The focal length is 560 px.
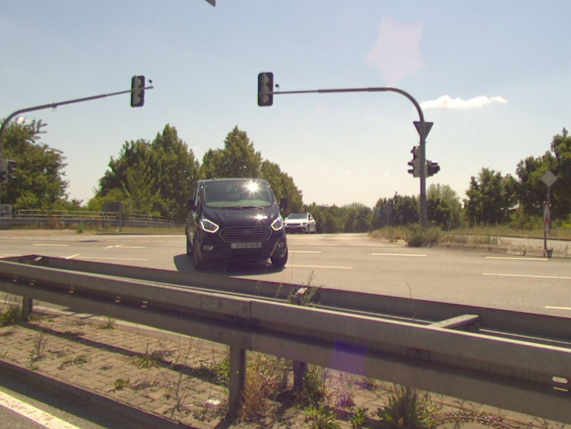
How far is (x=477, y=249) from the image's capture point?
15701 millimetres

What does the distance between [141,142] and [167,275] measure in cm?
3467

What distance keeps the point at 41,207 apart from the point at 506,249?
86.2ft

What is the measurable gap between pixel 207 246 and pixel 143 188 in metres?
29.5

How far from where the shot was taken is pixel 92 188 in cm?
4497

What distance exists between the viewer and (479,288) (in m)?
9.27

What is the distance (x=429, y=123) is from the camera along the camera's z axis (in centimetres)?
2040

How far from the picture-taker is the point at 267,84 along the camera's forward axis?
23.0 meters

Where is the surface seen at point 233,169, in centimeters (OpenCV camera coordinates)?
(-411, -350, 4525)

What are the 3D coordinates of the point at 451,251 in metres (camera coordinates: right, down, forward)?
(4.73, 1.02, 15.91)

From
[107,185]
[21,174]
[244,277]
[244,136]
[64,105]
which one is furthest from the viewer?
[244,136]

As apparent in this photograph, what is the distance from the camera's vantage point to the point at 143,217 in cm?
3968

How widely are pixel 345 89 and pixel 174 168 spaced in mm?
26840

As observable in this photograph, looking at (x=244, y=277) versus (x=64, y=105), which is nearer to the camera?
(x=244, y=277)

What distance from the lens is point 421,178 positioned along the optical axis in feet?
66.0

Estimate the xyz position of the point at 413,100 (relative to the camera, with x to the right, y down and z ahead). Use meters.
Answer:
(4.71, -4.07, 20.33)

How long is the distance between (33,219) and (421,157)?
2238 centimetres

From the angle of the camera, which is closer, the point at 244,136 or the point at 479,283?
the point at 479,283

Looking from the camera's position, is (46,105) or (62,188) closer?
(46,105)

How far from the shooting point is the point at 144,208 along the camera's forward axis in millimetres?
40774

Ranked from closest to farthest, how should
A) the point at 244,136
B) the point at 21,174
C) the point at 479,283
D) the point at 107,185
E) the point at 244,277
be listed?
the point at 479,283 → the point at 244,277 → the point at 21,174 → the point at 107,185 → the point at 244,136

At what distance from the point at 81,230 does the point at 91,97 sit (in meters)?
6.70

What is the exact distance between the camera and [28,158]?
34029mm
